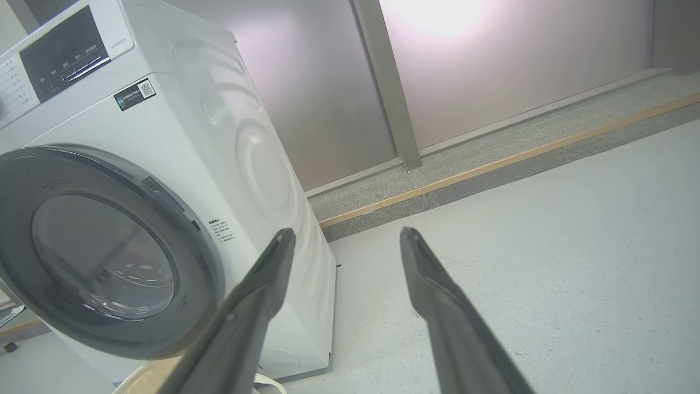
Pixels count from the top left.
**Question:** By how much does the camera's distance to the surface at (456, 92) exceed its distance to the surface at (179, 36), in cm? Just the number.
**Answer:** 78.3

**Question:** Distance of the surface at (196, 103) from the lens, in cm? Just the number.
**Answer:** 47.0

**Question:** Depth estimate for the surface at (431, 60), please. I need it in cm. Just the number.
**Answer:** 121.4

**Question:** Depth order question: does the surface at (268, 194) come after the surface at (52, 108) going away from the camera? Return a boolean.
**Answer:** True

